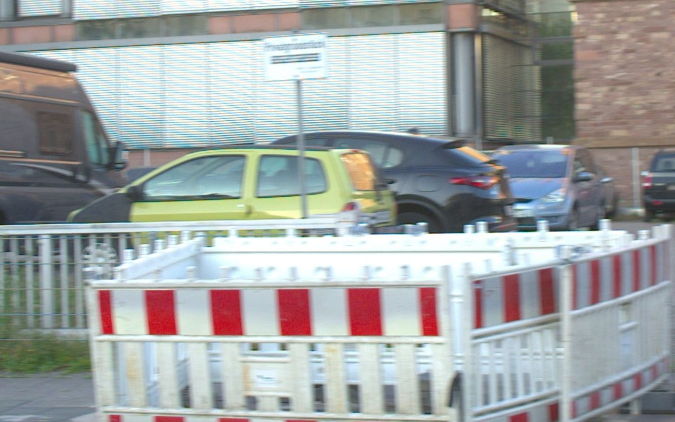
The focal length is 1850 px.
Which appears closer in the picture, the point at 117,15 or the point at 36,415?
the point at 36,415

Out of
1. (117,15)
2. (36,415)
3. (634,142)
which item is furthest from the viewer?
(117,15)

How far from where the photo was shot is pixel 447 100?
5117cm

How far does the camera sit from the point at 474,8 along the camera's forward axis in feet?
168

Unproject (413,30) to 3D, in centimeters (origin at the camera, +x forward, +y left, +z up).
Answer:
(5136, -211, 498)

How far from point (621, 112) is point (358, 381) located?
38823mm

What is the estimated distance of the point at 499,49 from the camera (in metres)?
51.9

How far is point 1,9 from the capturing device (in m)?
55.2

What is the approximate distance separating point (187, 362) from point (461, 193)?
8590mm

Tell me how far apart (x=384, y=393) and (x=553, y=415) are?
2.41 meters

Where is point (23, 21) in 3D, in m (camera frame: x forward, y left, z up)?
(55.17, 9.45, 5.65)

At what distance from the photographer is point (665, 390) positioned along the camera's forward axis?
11361mm

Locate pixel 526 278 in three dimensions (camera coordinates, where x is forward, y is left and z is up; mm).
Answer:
(9931, -1012, -361)

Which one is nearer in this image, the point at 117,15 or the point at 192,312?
the point at 192,312

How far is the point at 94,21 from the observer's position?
54281 mm

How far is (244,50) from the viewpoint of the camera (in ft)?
173

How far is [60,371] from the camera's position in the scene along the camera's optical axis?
570 inches

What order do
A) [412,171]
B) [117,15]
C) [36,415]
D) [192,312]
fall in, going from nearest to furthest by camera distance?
[192,312] → [36,415] → [412,171] → [117,15]

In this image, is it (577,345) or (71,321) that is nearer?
(577,345)

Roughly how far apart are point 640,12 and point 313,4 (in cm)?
911

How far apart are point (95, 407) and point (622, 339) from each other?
400 cm

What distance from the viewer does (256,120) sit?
52823 millimetres

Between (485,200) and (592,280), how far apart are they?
1002cm
